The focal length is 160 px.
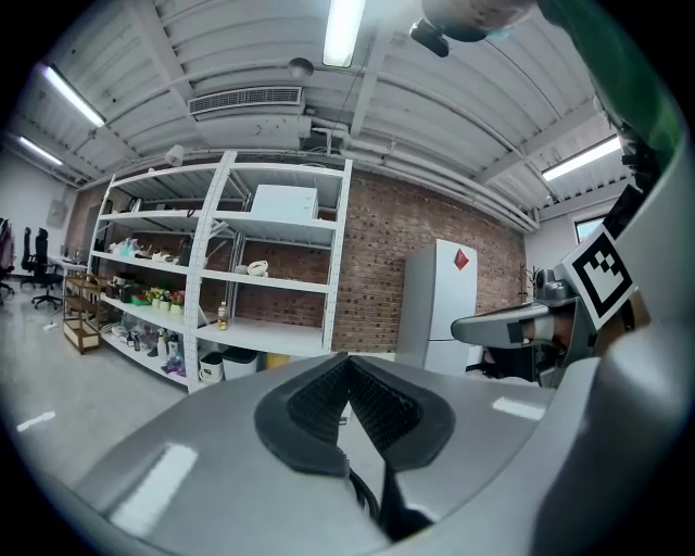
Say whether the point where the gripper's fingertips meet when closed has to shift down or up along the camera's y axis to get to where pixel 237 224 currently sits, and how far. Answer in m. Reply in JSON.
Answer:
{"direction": "up", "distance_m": 0.439}

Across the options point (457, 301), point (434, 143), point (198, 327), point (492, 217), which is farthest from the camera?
point (492, 217)

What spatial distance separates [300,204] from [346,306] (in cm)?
108.0

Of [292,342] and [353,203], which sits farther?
[353,203]

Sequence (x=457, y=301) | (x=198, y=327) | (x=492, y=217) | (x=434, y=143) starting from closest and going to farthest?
1. (x=198, y=327)
2. (x=457, y=301)
3. (x=434, y=143)
4. (x=492, y=217)

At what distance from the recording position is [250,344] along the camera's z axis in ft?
2.968

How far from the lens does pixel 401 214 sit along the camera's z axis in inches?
73.43

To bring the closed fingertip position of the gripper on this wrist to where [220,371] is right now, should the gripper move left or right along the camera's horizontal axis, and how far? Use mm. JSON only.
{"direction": "left", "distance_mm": 880}

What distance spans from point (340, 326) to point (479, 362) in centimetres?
222.9

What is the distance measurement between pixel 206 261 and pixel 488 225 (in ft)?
12.235

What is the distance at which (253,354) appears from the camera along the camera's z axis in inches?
41.61

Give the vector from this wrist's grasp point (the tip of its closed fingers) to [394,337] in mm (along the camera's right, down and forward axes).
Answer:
(534, 649, 1628)

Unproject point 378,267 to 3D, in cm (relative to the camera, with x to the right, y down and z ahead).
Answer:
(34.9, -8.2, 176.9)

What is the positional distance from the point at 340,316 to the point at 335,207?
1134 mm

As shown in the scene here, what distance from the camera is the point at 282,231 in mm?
1232

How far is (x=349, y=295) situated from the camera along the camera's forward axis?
1.693 meters

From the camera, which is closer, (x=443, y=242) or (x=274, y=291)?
(x=443, y=242)

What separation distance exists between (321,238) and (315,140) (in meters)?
1.285

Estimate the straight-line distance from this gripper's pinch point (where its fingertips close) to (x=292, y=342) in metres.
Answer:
1.088

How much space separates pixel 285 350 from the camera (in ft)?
3.080

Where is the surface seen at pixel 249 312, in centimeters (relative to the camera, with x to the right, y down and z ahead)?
(-99.1, 37.9, 150.1)

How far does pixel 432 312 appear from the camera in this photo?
3.900ft

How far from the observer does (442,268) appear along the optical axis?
48.12 inches

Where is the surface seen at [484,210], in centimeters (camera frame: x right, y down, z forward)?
(230.0, -108.4, 213.6)

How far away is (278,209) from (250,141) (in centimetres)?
128.6

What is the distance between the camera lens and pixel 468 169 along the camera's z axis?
5.890 ft

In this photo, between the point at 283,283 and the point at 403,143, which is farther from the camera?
the point at 403,143
